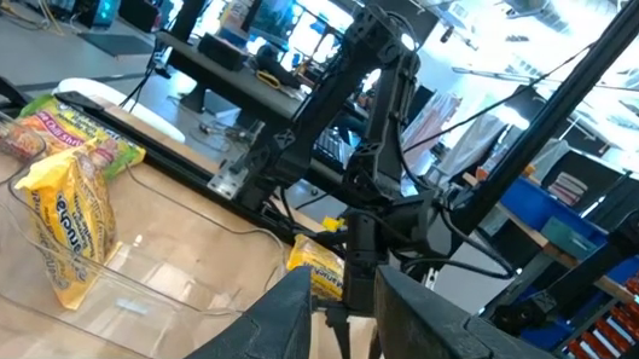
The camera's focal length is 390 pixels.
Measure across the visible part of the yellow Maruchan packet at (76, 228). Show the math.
Physical span ≈ 13.3 cm
Endpoints: (49, 156), (95, 279)
Apparent span = √((95 - 49)² + (279 - 156)²) = 131 px
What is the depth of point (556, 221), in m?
2.237
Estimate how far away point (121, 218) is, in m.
0.532
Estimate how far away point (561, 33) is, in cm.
448.9
